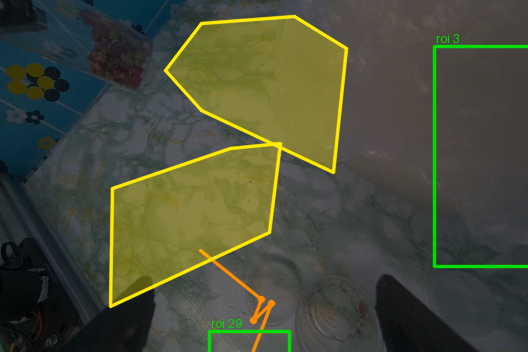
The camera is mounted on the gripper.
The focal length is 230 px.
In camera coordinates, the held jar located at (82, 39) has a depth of 21.6cm.
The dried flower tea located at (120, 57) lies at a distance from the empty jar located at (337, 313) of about 35.3cm.
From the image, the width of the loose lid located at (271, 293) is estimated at 6.7cm.
